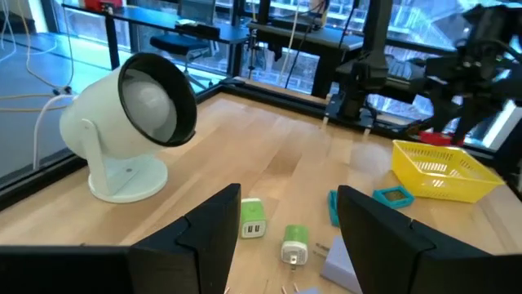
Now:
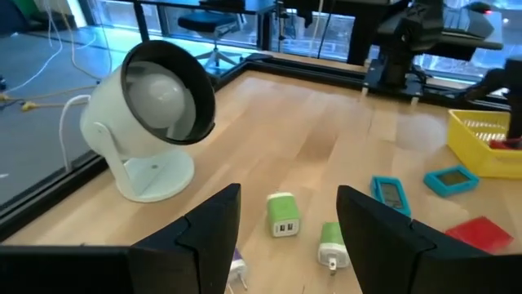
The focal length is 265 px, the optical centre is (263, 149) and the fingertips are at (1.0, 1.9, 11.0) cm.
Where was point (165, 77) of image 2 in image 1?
[153, 86]
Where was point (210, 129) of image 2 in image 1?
[190, 136]
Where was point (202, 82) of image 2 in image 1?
[187, 94]
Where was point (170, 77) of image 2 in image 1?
[157, 87]
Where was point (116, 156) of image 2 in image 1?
[98, 153]
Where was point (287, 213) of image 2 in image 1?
[255, 216]
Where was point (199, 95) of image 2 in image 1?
[181, 105]
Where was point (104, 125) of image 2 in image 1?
[92, 122]
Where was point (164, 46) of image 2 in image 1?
[156, 58]
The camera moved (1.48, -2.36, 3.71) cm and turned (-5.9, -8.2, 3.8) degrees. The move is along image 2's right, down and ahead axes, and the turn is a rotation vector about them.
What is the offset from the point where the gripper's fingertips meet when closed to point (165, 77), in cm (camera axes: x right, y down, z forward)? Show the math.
In image 1: (153, 86)
Lens distortion: small
Without the rotation = (153, 86) rotated by (5.9, 8.2, -3.8) degrees = (188, 66)
Shift in x = 188 - 165 = 23 px
Pixels from centre = 188 - 263 = -75 px
Depth = (focal length * move right - pixels from centre * move ahead) / shift = (265 * 1.48 - (-75) * 3.71) / 23 = (392.2 - (-278.25)) / 23 = 670.45 / 23 = 29.2 cm
Right of the camera = (x - centre x) * depth / focal length = (165 - 263) * 29.2 / 265 = -10.8 cm
Down from the camera = (y - centre y) * depth / focal length = (77 - 149) * 29.2 / 265 = -7.9 cm
Offset = (right, down, depth) - fingertips = (-10.8, -7.9, 29.2) - (1.0, 1.9, 11.0) = (-11.8, -9.8, 18.2) cm
Between the fingers? no
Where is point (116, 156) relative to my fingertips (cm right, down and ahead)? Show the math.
In image 1: (98, 153)
Lens distortion: small
Without the rotation = (98, 153) rotated by (5.9, 8.2, -3.8) degrees = (146, 135)
Shift in x = 146 - 116 = 30 px
Pixels from centre = 146 - 263 = -117 px
Depth = (focal length * move right - pixels from centre * move ahead) / shift = (265 * 1.48 - (-117) * 3.71) / 30 = (392.2 - (-434.07)) / 30 = 826.27 / 30 = 27.5 cm
Right of the camera = (x - centre x) * depth / focal length = (116 - 263) * 27.5 / 265 = -15.3 cm
Down from the camera = (y - centre y) * depth / focal length = (156 - 149) * 27.5 / 265 = 0.7 cm
Offset = (right, down, depth) - fingertips = (-15.3, 0.7, 27.5) - (1.0, 1.9, 11.0) = (-16.3, -1.2, 16.5) cm
Between the fingers? no
